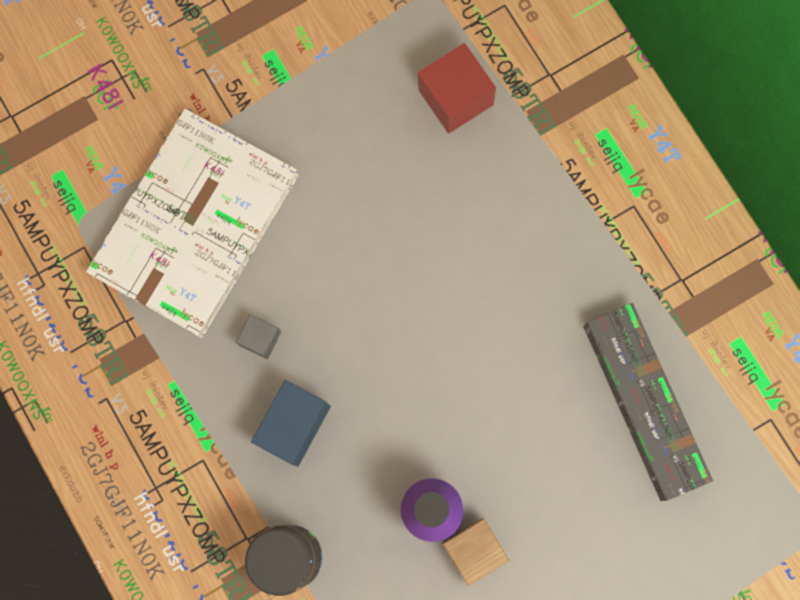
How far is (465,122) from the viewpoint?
1298 mm

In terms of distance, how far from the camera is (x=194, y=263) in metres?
1.26

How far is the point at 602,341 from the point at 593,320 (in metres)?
0.02

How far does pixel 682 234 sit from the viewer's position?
50.21 inches

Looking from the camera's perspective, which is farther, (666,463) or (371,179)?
(371,179)

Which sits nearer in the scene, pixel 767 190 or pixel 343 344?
pixel 343 344

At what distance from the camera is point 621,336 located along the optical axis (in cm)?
122.4

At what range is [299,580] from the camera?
44.22 inches

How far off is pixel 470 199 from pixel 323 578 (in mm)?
400

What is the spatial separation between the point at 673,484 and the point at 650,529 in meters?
0.06

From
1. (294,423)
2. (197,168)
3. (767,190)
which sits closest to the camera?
(294,423)

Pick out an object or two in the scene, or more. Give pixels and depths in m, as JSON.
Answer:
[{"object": "book", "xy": [193, 223], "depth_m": 1.270}, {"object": "box", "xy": [647, 403], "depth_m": 1.213}]

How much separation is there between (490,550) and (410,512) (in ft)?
0.35

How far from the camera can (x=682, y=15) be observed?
151.9 centimetres

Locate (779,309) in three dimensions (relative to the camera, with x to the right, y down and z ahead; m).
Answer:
(0.373, 0.009, 1.260)

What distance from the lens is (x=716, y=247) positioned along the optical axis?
1272 mm

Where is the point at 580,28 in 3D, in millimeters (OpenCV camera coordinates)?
(185, -278, 1314)

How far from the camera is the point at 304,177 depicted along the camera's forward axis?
1296 mm
